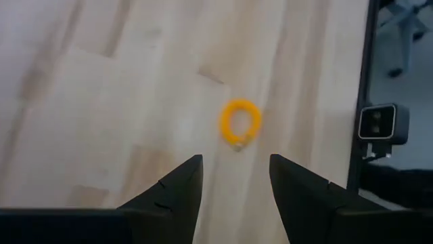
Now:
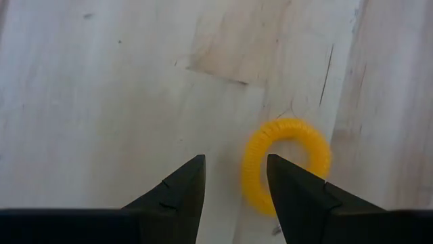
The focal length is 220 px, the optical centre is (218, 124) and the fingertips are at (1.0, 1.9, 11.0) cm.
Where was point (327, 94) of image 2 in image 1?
[261, 87]
